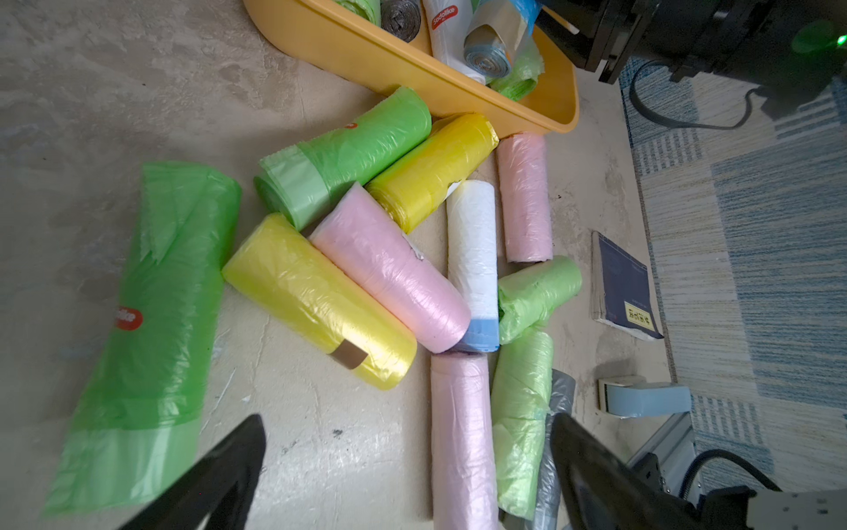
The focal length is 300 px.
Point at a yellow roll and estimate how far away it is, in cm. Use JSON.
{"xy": [278, 269], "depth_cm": 16.3}
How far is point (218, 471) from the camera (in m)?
0.072
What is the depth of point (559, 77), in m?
0.345
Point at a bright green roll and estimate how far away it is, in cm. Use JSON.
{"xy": [539, 288], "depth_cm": 28.8}
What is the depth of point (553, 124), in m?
0.293
